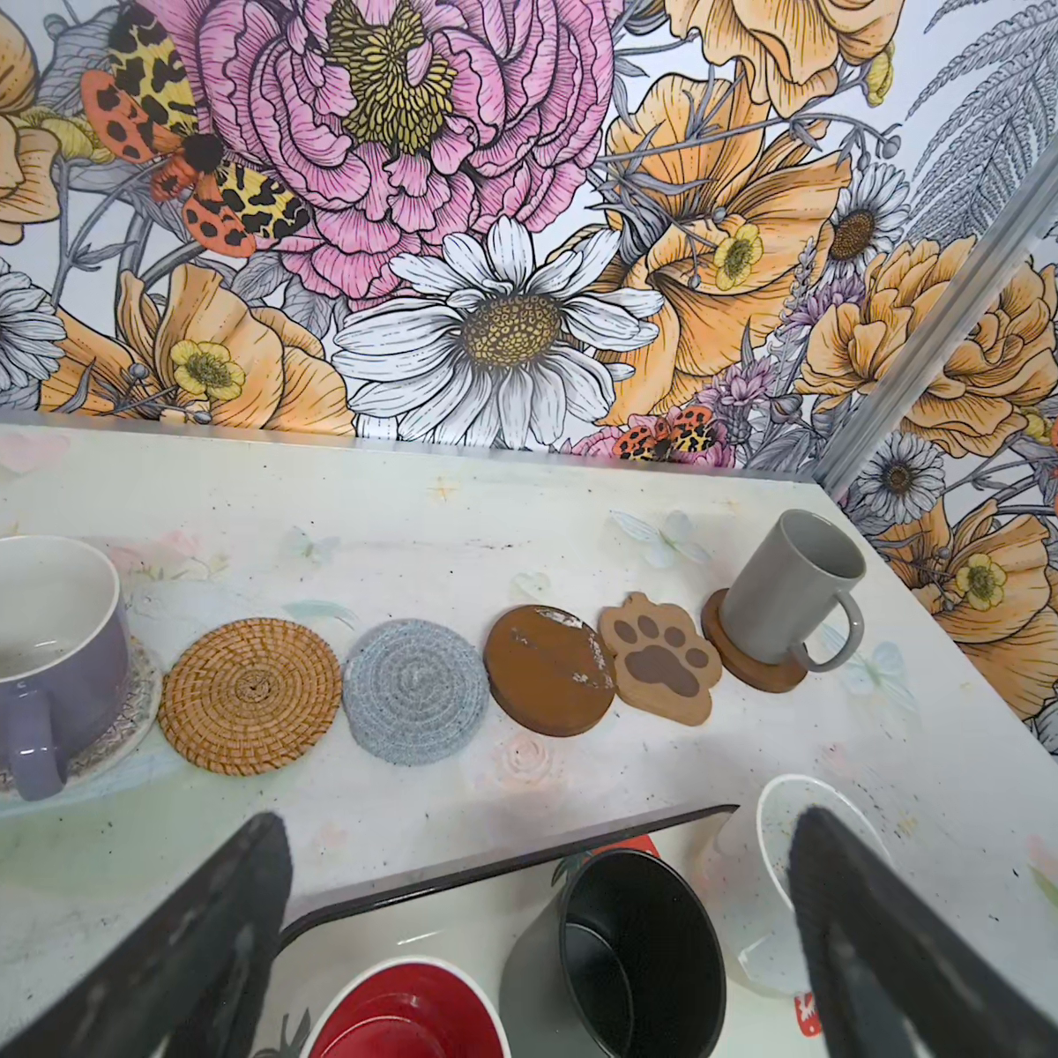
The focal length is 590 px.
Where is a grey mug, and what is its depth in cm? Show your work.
Position in the image: (791, 587)
Endpoints: (763, 662), (848, 537)
Size in the image = √((848 − 763)² + (662 − 537)²) = 151 px
Actual size ≈ 13.2 cm
Distance from the camera = focal length × actual size ÷ size in the image = 590 × 13.2 ÷ 151 = 51.6 cm
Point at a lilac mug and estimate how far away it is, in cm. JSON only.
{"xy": [12, 631], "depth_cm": 34.2}
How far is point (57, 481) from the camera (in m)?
0.46
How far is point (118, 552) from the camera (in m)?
0.44
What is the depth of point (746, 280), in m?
0.66
